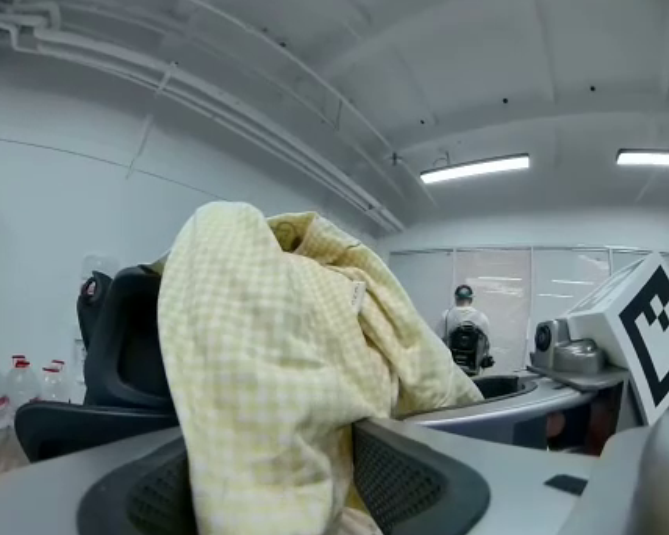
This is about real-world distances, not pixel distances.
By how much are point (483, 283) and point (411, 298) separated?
1.035m

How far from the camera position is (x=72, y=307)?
1.010 meters

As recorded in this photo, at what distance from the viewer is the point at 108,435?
12.0cm

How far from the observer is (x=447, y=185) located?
12.039ft

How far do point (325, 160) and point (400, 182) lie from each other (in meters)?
1.969

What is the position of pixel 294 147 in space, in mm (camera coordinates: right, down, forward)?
(-351, -1183, 2224)

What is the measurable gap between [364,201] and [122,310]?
10.571ft

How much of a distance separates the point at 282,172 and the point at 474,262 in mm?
2760

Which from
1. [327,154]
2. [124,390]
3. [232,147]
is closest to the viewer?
[124,390]

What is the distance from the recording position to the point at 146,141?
60.15 inches

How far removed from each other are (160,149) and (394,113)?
267.1cm

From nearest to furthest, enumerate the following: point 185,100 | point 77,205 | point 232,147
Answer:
point 77,205, point 185,100, point 232,147

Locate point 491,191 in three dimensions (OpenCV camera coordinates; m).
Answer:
(2.282, -1.128, 3.242)

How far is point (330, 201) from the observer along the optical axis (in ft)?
11.113

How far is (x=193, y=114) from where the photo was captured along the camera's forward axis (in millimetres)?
1873

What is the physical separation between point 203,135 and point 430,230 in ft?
10.777

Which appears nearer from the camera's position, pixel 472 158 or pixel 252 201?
pixel 252 201

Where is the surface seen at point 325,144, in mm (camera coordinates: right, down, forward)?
(-68, -1645, 3079)

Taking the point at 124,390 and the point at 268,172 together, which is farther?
the point at 268,172

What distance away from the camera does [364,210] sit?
11.004 feet

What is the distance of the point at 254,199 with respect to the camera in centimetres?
236.7

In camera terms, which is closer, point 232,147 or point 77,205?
point 77,205

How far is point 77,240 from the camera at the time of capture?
3.565ft
